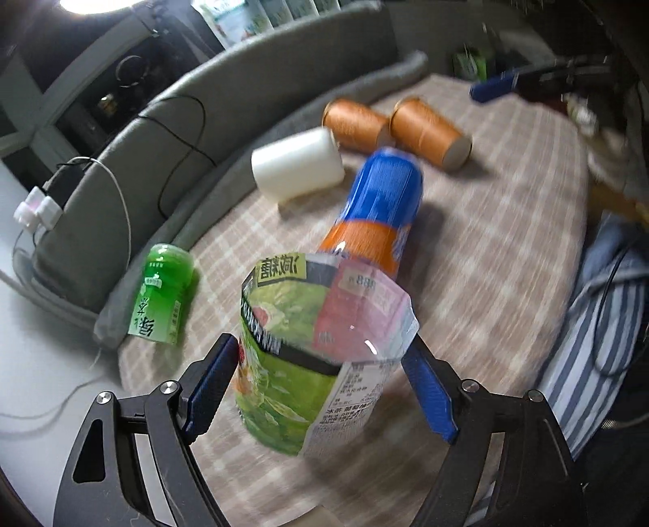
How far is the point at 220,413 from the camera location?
195 mm

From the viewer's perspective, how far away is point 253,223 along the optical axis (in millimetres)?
312

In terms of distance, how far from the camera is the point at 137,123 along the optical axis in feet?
0.725

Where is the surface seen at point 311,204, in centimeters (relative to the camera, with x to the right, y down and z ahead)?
(-1.1, -7.8, 29.2)

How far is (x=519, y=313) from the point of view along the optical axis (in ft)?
0.499

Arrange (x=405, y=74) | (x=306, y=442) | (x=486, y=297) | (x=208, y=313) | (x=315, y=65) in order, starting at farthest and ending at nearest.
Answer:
(x=405, y=74) > (x=315, y=65) > (x=208, y=313) > (x=486, y=297) > (x=306, y=442)

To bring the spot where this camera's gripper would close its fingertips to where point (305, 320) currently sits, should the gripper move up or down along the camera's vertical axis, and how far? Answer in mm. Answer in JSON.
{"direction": "up", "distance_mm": 18}

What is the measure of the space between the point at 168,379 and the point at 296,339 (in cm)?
25.8

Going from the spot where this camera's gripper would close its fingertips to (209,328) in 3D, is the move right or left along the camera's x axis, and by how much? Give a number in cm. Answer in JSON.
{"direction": "left", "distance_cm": 12.2}

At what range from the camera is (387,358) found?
0.084m

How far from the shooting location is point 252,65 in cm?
26.7

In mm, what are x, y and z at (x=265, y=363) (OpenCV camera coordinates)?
(-20, 33, 84)

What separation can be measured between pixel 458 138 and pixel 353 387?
25.0cm

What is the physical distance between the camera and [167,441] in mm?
47

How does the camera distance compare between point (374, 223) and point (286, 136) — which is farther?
point (286, 136)

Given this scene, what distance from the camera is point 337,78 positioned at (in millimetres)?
362

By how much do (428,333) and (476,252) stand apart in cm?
8.6

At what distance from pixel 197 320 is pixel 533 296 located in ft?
1.122

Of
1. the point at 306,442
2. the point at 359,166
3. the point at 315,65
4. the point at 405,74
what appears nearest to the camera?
the point at 306,442

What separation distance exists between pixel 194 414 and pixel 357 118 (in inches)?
12.58

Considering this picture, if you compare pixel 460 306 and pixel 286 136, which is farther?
pixel 286 136

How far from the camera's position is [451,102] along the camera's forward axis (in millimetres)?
316

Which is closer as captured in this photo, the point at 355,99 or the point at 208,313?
the point at 208,313

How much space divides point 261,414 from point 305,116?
387mm

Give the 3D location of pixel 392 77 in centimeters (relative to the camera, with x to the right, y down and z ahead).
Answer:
(13.4, -36.1, 35.3)

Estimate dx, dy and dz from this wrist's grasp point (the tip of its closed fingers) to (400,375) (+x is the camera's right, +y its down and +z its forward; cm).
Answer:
(5.9, 4.4, 3.6)

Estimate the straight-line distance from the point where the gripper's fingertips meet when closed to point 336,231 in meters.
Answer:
0.077
